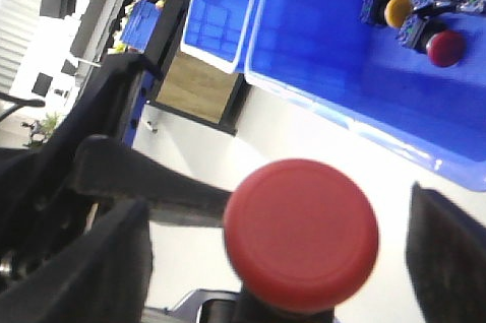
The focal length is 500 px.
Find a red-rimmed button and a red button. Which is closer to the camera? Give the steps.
Red-rimmed button: pixel (446, 47), depth ≈ 48.3 cm
Red button: pixel (302, 237), depth ≈ 12.3 cm
Depths: 12.3 < 48.3
Closer: red button
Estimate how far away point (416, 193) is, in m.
0.113
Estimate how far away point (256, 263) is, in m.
0.120
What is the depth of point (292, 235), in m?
0.123
